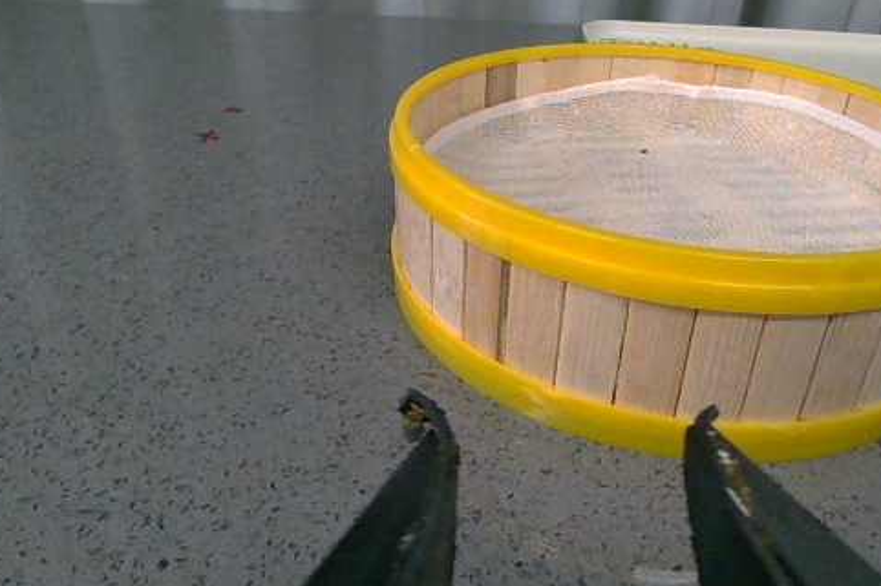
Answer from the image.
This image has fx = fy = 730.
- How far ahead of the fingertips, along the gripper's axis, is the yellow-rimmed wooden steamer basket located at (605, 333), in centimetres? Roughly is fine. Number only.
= 9
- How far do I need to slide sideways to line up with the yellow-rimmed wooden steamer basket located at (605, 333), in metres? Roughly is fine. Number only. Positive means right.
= 0.02
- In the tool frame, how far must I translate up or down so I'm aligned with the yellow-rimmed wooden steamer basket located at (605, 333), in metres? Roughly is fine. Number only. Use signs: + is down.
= 0.04
